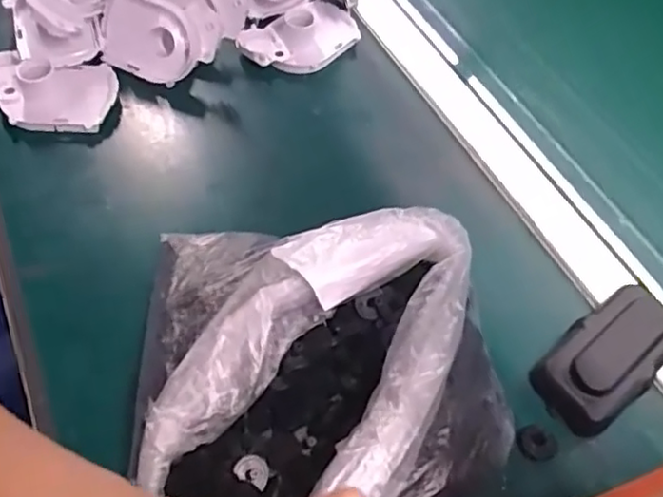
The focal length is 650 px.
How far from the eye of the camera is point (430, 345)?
353 mm

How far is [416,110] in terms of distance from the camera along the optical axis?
51.1cm

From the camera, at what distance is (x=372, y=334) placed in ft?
1.28

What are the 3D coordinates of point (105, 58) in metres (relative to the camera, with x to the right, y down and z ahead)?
(-0.183, -0.154, 0.510)

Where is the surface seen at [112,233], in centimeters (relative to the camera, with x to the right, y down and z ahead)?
(-15.1, -1.1, 44.4)

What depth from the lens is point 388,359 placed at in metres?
0.35

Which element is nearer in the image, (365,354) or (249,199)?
(365,354)

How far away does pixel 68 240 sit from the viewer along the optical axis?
43.7cm

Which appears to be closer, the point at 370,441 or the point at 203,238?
the point at 370,441

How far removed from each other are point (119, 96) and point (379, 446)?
1.111ft

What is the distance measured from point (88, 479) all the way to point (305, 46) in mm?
400

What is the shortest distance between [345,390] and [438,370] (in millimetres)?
71

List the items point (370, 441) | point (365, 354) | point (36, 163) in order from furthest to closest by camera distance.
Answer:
point (36, 163) > point (365, 354) > point (370, 441)

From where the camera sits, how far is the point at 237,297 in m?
0.37

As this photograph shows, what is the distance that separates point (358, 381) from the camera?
392mm

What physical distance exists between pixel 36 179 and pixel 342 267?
0.25m

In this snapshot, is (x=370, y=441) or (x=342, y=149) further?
(x=342, y=149)

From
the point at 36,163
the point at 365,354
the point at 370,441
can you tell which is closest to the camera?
the point at 370,441

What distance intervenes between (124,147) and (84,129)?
1.27 inches

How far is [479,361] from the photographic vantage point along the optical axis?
0.38 m

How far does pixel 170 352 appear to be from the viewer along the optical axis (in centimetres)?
36.6

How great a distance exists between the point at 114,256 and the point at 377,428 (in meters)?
0.21

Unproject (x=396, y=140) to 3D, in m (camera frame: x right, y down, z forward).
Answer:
(0.050, -0.084, 0.500)
